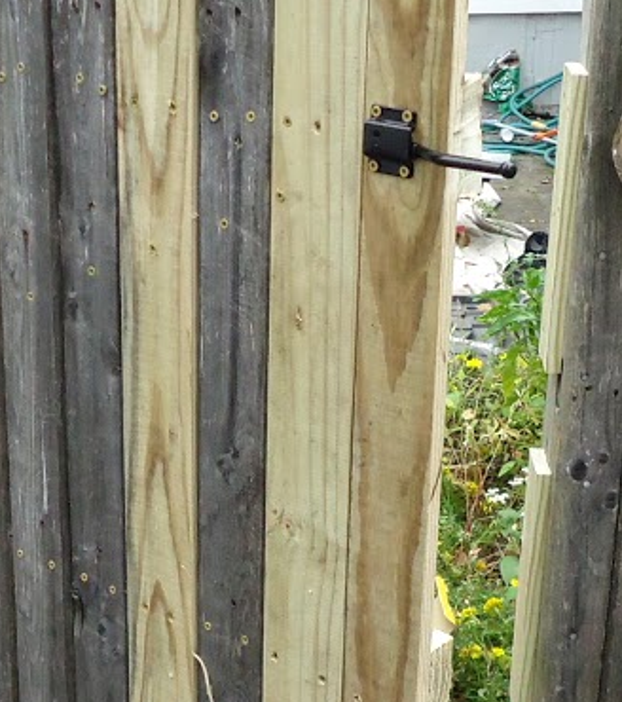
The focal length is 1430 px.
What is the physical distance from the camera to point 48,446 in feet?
7.91

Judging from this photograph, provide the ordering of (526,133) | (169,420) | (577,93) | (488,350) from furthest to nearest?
(526,133) → (488,350) → (577,93) → (169,420)

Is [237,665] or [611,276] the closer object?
[237,665]

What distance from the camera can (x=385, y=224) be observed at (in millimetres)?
1911

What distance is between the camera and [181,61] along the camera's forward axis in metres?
2.06

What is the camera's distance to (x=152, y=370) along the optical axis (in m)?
2.21

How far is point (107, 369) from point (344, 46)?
68cm

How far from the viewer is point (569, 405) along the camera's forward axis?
303cm

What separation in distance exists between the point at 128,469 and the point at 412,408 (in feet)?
1.86

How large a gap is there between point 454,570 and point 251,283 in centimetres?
260

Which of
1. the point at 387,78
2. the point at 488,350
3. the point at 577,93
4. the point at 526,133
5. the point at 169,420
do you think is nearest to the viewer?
the point at 387,78

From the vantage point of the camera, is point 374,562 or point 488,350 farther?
point 488,350

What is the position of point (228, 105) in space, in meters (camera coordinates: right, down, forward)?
(-0.12, -0.34, 2.03)

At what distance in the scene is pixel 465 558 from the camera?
4633 millimetres

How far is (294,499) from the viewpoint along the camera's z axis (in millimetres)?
2093

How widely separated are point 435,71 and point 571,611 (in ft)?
5.46

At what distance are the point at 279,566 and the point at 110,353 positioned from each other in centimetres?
44

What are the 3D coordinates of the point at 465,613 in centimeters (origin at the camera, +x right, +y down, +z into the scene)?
(44, 76, 411)

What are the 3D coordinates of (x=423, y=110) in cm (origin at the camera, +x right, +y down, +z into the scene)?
(14, -30, 186)

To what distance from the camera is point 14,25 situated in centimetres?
226

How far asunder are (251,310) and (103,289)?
0.30 m

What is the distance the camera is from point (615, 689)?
320cm

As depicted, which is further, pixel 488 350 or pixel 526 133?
pixel 526 133
